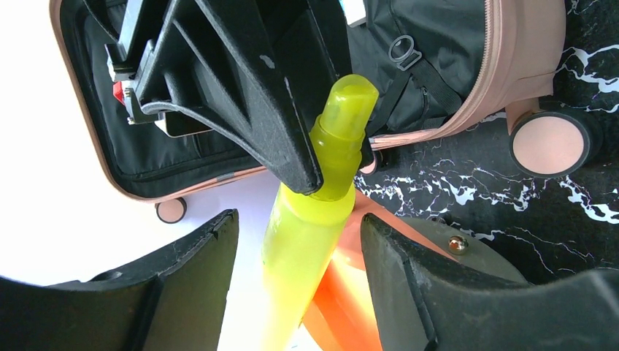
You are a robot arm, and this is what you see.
Query: What's the depth to the yellow bottle near (308, 217)? No need to be exact.
Result: 12 cm.
